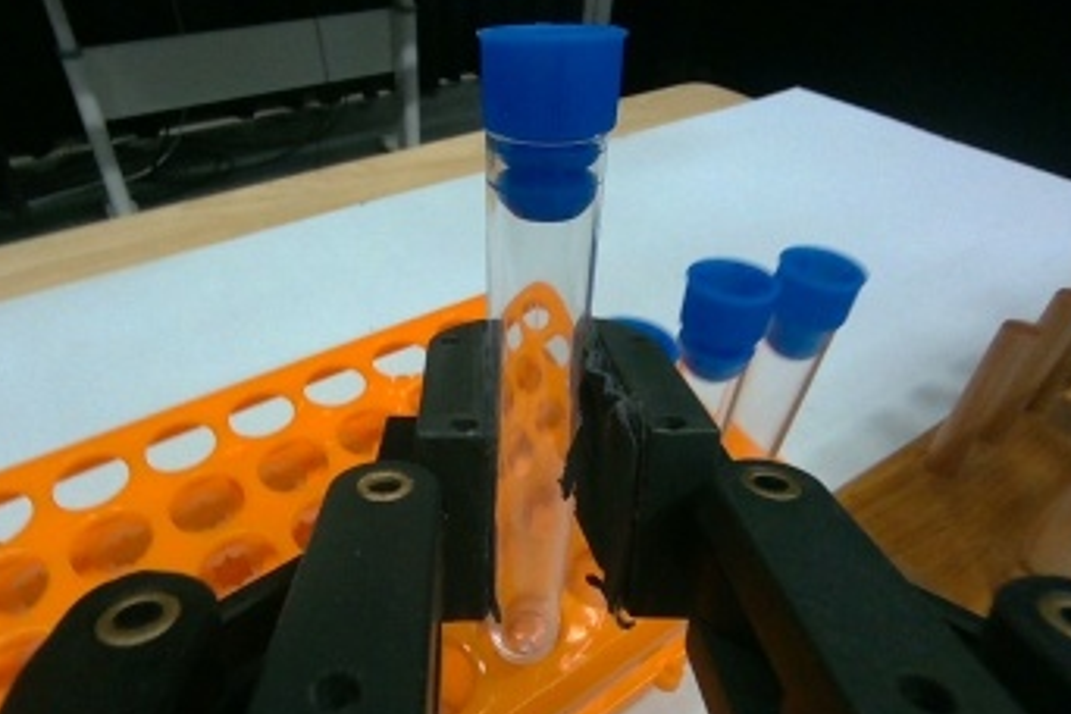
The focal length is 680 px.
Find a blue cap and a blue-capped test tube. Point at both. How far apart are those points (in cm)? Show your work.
Blue cap: pixel (728, 286), depth ≈ 12.4 cm
Blue-capped test tube: pixel (822, 277), depth ≈ 13.1 cm
Offset across the image ≈ 2.1 cm
Depth offset = 13.1 - 12.4 = 0.7 cm
Straight-line distance = √(offset across the image² + depth offset²) = √(2.1² + 0.7²) = 2.2 cm
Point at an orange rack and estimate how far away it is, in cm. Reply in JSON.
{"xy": [183, 493], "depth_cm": 17.1}
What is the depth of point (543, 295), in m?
0.07
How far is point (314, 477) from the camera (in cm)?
17.8
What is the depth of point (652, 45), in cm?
143.1
